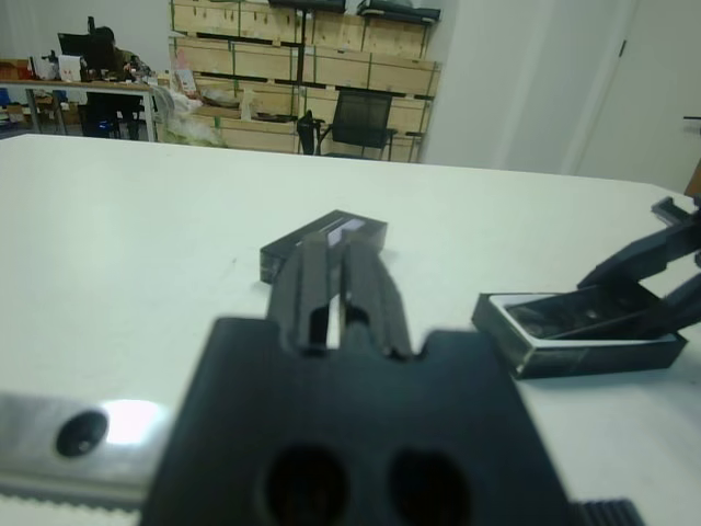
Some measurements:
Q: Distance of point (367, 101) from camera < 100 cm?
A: No
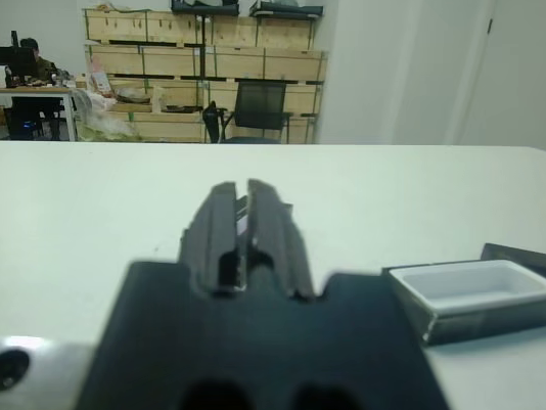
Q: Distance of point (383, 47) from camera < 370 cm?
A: Yes
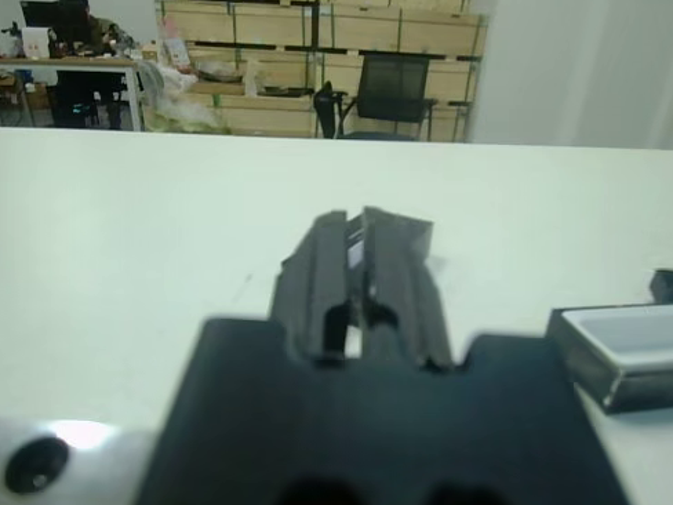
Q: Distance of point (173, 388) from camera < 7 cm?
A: No
